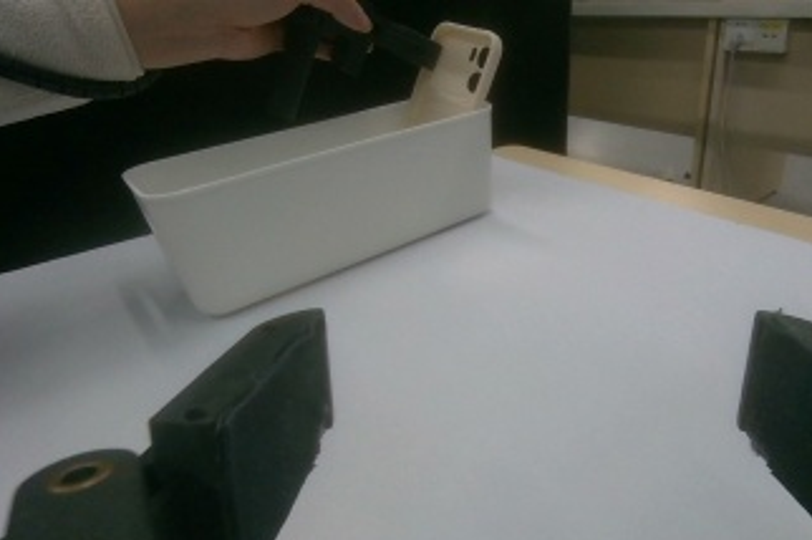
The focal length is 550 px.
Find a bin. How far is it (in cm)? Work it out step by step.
Position in the image: (331, 215)
Edges: (161, 244), (489, 164)
Apparent size = √((489 - 161)² + (244 - 164)²) = 338 px
Physical size ≈ 25.8 cm
Distance = focal length × physical size / apparent size = 550 × 25.8 / 338 = 42.0 cm
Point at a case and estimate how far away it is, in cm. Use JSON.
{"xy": [462, 59], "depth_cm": 48.2}
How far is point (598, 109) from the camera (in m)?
1.957
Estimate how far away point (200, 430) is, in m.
0.062
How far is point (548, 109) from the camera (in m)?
1.464
